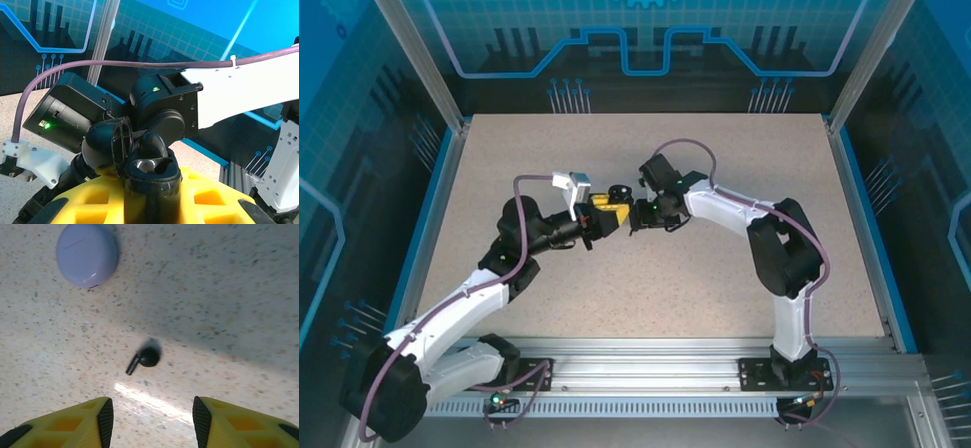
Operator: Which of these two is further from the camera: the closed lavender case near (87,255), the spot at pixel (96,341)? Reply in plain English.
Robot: Of the closed lavender case near (87,255) and the spot at pixel (96,341), the more distant from the viewpoint is the spot at pixel (96,341).
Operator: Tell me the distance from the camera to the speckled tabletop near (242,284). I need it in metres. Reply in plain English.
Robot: The speckled tabletop near (242,284) is at a depth of 0.117 m.
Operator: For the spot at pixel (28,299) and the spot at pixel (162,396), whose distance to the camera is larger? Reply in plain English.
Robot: Of the two, the spot at pixel (28,299) and the spot at pixel (162,396), the farther is the spot at pixel (28,299).
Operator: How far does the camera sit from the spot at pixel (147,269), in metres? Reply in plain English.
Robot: The distance between the camera and the spot at pixel (147,269) comes out to 0.137 m.
